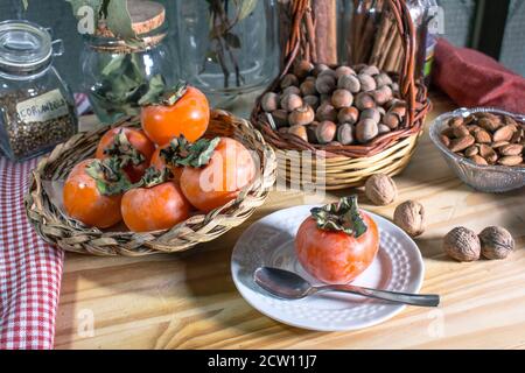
Across, is the ripe persimmon near column 337, row 241 bigger than 0.04 m?
Answer:
yes
Which is further into the scene, the woven wicker basket with persimmons near column 158, row 239 or the wicker basket with hazelnuts near column 335, row 104? Answer in a sentence.
Answer:
The more distant is the wicker basket with hazelnuts.
Which is larger in absolute terms, the woven wicker basket with persimmons near column 158, row 239 or the metal spoon? Answer in a sentence.
Answer:
It's the woven wicker basket with persimmons.
The metal spoon near column 305, row 288 to the ripe persimmon near column 337, row 241, how far? Answer in a sentence.
Answer:
The distance is about 0.054 m.
